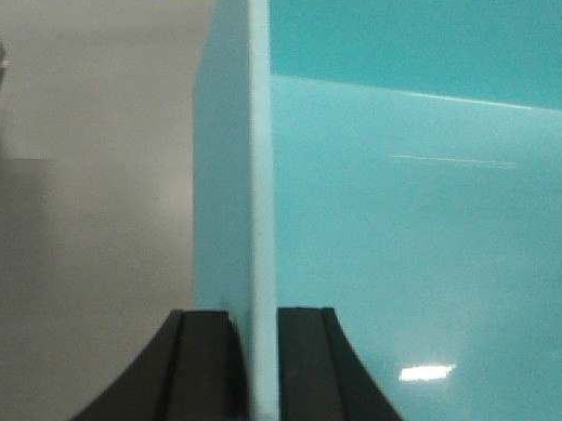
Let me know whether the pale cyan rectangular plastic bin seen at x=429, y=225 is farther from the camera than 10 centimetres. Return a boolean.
True
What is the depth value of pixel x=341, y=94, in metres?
Its depth is about 0.243 metres.
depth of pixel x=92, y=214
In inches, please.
About 62.3 inches.
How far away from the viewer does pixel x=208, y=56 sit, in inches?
Estimated at 8.4 inches.
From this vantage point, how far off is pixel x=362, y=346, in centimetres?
Looks like 20.8 centimetres.
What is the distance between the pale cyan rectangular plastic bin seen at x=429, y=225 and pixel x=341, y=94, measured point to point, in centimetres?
I'd say 6.9 centimetres.
